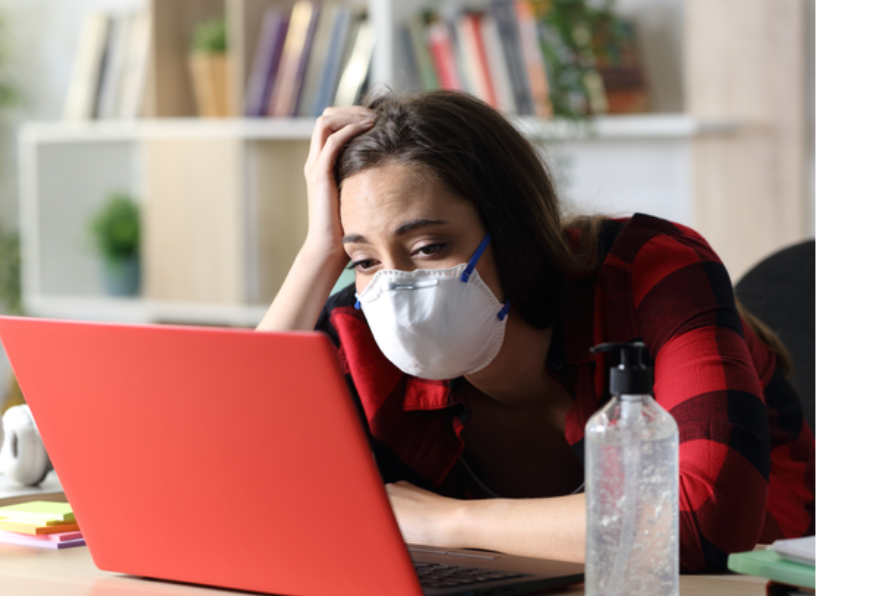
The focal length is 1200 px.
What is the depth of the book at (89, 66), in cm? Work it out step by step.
Endpoints: (96, 10), (77, 121)
Physical size ≈ 33.2 cm
Size in pixels = √((96 - 77)² + (121 - 10)²) = 113 px
Distance = focal length × physical size / size in pixels = 1200 × 33.2 / 113 = 352.6 cm
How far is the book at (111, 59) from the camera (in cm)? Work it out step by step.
Endpoints: (122, 12), (105, 118)
Physical size ≈ 31.6 cm
Size in pixels = √((122 - 105)² + (118 - 12)²) = 107 px
Distance = focal length × physical size / size in pixels = 1200 × 31.6 / 107 = 354.4 cm
